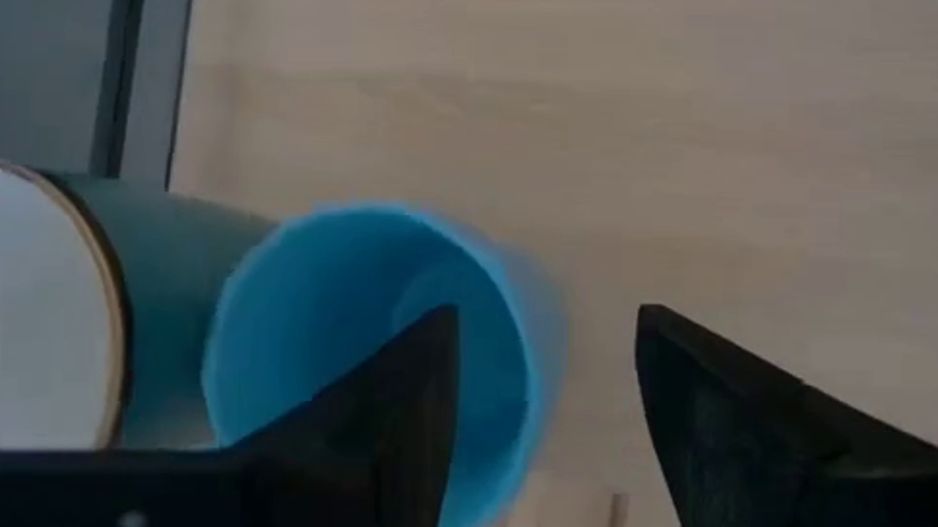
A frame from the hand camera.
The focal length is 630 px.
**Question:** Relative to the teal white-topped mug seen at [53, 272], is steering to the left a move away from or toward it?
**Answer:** Toward.

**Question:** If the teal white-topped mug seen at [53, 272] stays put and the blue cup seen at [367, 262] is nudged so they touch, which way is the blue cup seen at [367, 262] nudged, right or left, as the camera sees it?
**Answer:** Left.

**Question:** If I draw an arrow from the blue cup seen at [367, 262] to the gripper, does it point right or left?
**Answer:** Right.

